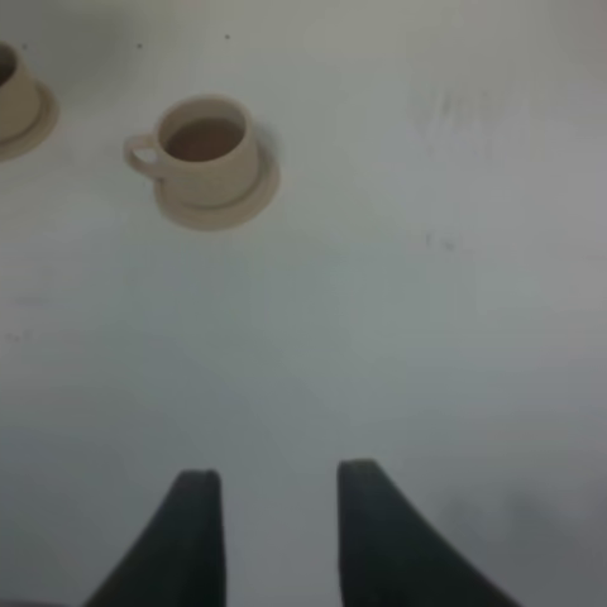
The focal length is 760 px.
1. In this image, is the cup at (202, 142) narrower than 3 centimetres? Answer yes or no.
No.
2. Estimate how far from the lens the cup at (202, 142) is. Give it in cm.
39.0 centimetres.
